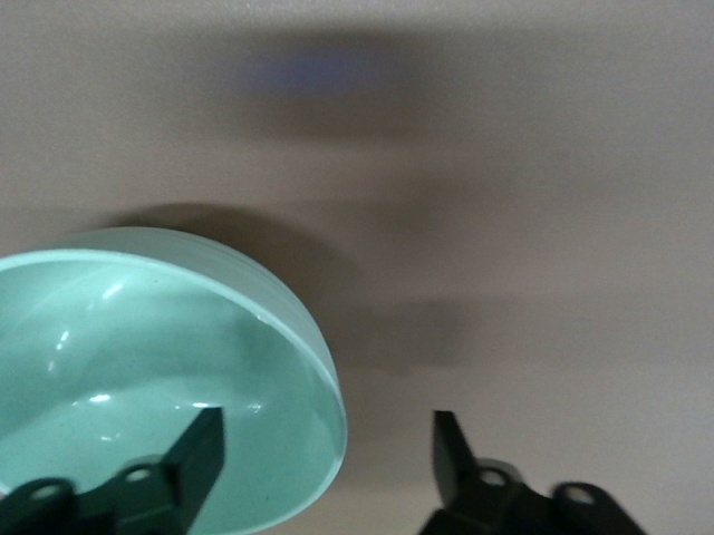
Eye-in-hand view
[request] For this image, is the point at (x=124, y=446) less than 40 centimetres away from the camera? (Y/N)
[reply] Y
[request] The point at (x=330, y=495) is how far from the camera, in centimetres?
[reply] about 25.6 centimetres
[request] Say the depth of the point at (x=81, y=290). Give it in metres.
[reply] about 0.167 metres
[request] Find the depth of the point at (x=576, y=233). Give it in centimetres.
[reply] about 17.0 centimetres
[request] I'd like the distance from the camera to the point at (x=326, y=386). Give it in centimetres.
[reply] about 14.2 centimetres
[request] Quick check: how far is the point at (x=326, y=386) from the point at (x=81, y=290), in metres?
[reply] about 0.105 metres
